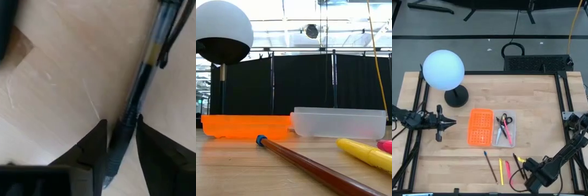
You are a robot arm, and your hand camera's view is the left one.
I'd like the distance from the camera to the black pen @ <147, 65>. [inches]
~3.4 inches.
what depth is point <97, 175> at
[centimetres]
~6.9 centimetres.
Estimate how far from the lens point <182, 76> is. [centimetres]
~9.0 centimetres.
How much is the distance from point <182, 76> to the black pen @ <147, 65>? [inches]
~0.8 inches.
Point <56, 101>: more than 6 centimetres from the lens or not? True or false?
True.
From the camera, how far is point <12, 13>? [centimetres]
~8.7 centimetres.
